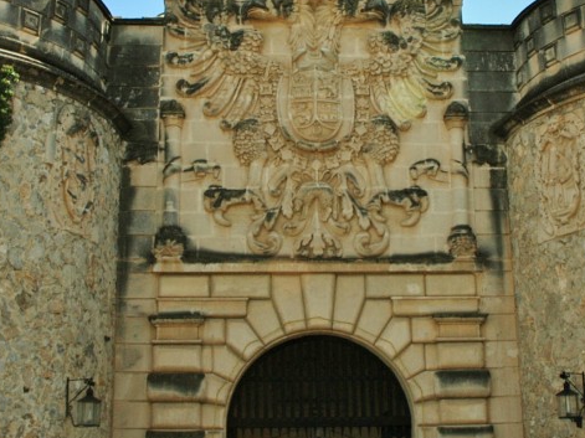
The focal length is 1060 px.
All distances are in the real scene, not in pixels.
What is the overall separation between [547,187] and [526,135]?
89cm

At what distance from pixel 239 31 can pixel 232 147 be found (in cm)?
164

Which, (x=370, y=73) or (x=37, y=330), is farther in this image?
(x=370, y=73)

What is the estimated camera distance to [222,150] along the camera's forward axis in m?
14.0

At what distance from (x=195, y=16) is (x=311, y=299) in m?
4.18

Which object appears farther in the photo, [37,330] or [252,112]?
[252,112]

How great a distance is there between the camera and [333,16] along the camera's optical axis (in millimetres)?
14411

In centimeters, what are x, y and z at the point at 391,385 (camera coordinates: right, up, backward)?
(132, -220, -1404)

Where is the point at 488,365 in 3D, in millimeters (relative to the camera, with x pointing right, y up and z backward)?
(2516, -1876, -13546)

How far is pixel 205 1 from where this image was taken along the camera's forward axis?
1444 centimetres

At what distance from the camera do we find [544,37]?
1381cm

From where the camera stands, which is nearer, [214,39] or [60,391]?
[60,391]

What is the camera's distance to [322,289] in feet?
44.6

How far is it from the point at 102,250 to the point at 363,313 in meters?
3.37

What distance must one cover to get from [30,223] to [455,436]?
5776 millimetres

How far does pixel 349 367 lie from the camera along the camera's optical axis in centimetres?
1409

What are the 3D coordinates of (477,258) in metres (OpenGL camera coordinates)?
(2.42, -0.52, -13.75)

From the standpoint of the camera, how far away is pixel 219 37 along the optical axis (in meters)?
14.3

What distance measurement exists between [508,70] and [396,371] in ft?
14.7

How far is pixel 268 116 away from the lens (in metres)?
14.1

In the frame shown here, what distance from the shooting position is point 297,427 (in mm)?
13792
